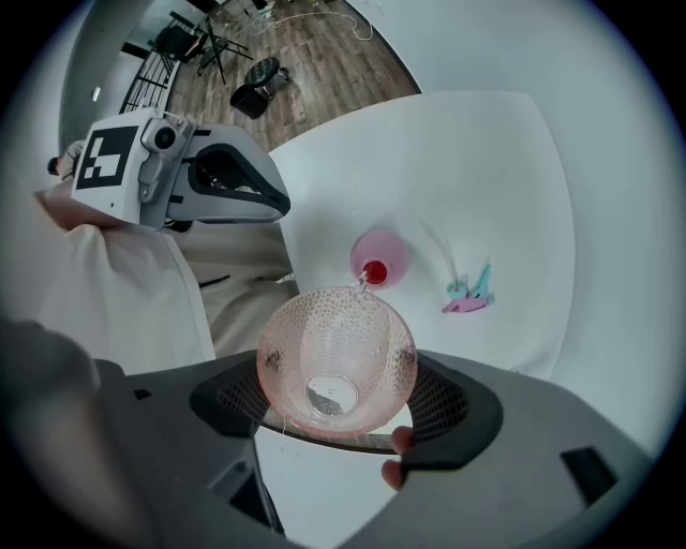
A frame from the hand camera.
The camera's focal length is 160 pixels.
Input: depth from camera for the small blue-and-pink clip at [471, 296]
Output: 9.1 in.
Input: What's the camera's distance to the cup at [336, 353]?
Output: 3.4 in.
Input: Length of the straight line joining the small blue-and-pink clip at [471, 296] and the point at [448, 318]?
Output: 2.2 in.
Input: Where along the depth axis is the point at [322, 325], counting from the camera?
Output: 3.5 in.
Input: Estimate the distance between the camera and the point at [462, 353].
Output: 10.2 in.
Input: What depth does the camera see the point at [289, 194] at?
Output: 11.9 in.
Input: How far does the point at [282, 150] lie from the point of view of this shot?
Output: 11.3 in.
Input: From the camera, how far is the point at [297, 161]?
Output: 11.2 in.
